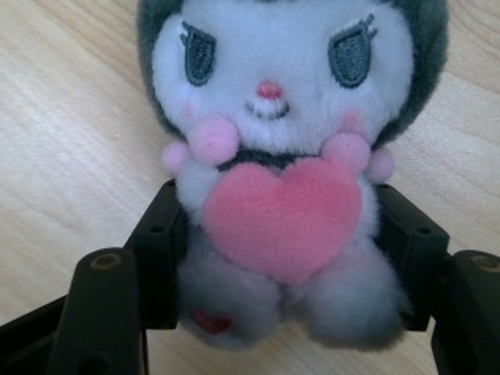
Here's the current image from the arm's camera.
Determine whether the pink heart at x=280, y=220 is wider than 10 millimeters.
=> yes
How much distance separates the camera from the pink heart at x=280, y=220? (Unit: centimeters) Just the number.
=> 5.9
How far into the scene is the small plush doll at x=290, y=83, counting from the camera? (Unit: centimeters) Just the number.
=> 6.0
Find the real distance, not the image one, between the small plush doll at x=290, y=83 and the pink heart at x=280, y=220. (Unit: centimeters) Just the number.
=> 2.4
